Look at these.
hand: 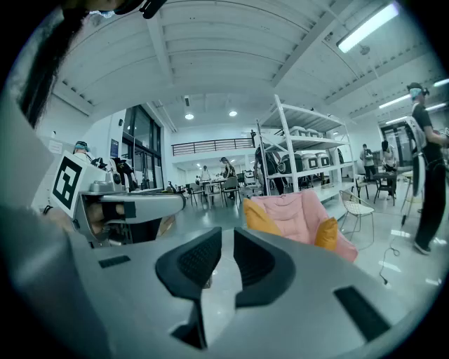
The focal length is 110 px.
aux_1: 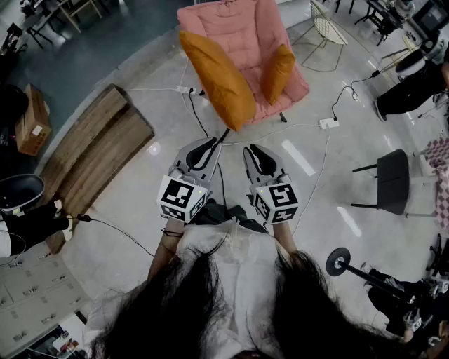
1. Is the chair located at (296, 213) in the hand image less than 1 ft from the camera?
nope
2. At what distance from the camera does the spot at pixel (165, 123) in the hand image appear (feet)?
about 18.2 ft
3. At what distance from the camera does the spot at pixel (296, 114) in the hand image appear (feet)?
about 4.1 ft
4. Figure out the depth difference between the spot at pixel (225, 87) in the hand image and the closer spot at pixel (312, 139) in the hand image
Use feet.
about 1.6 ft
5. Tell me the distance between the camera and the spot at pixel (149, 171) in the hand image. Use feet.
about 14.0 ft
